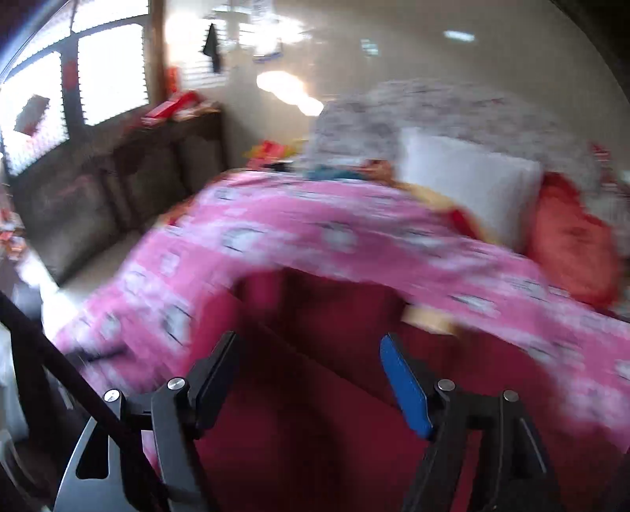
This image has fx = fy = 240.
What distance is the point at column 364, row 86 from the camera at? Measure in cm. 82.7 centimetres
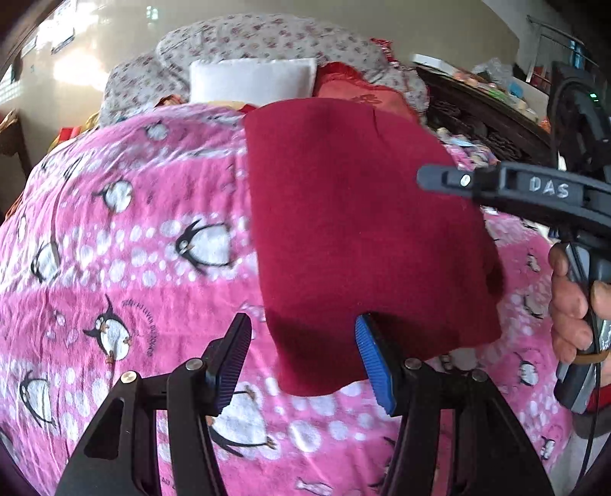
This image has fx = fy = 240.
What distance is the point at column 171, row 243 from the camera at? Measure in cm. 17.7 centimetres
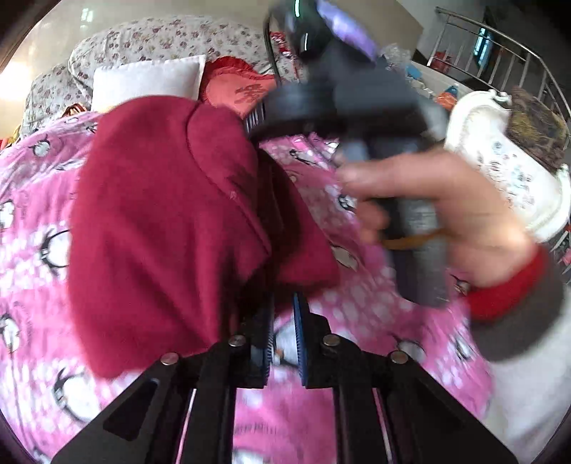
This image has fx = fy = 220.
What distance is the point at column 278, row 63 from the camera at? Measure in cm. 71.3 centimetres
